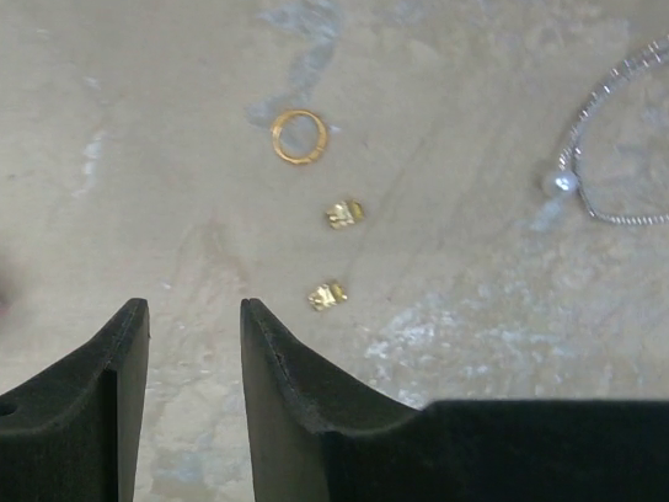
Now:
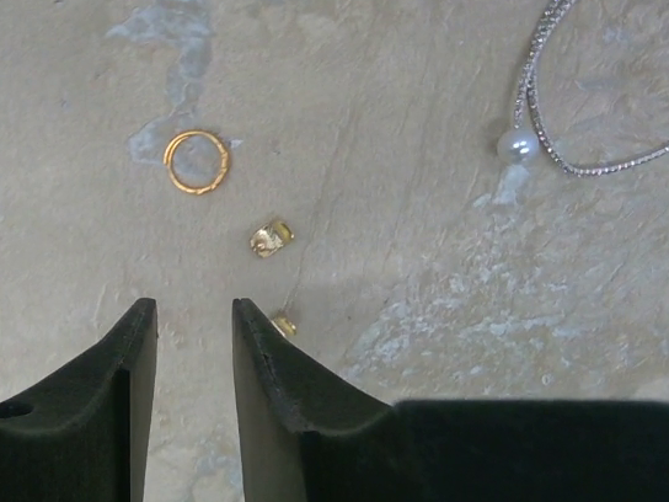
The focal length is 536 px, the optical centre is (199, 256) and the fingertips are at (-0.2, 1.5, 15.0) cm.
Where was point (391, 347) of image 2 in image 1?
[418, 332]
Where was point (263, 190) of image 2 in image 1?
[346, 173]
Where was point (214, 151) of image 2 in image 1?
[315, 131]
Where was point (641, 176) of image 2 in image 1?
[649, 233]
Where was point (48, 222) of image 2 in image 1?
[161, 158]
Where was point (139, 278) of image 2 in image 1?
[223, 224]
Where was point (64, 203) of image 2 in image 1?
[179, 145]
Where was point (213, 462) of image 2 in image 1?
[240, 404]
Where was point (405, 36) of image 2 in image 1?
[488, 76]
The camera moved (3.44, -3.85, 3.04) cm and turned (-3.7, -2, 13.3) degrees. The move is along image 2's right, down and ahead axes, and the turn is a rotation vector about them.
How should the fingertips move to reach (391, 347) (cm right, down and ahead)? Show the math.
Match in image 1: (418, 332)
Lens distortion: small
Corrected for the turn = (418, 332) rotated by (3.7, 2, -13.3) degrees = (447, 243)
Shift in y = 243 − 347 = -104 px
Pixels from centre = 243 − 256 = -13 px
Depth = (focal length × move down − pixels from centre × move ahead) ÷ shift = (536 × (-3.85) − (-13) × 3.04) ÷ (-104) = (-2063.6 − (-39.52)) ÷ (-104) = -2024.08 ÷ (-104) = 19.5 cm
Right of the camera = (x − centre x) × depth ÷ focal length = (391 − 199) × 19.5 ÷ 536 = 7.0 cm
Down from the camera = (y − centre y) × depth ÷ focal length = (347 − 256) × 19.5 ÷ 536 = 3.3 cm
From the fingertips = (right, down, depth) − fingertips = (7.0, 3.3, 19.5) − (-0.2, 1.5, 15.0) = (7.2, 1.8, 4.5) cm
Is that point where the fingertips would close? no
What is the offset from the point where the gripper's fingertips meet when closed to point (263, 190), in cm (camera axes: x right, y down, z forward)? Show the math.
Match in image 1: (346, 173)
Lens distortion: small
Corrected for the turn = (346, 173) rotated by (3.7, 2, -13.3) degrees = (341, 102)
Shift in y = 102 − 190 = -88 px
Pixels from centre = 102 − 256 = -154 px
Depth = (focal length × move down − pixels from centre × move ahead) ÷ shift = (536 × (-3.85) − (-154) × 3.04) ÷ (-88) = (-2063.6 − (-468.16)) ÷ (-88) = -1595.44 ÷ (-88) = 18.1 cm
Right of the camera = (x − centre x) × depth ÷ focal length = (263 − 199) × 18.1 ÷ 536 = 2.2 cm
Down from the camera = (y − centre y) × depth ÷ focal length = (190 − 256) × 18.1 ÷ 536 = -2.2 cm
From the fingertips = (right, down, depth) − fingertips = (2.2, -2.2, 18.1) − (-0.2, 1.5, 15.0) = (2.4, -3.7, 3.1) cm
Is that point where the fingertips would close? no
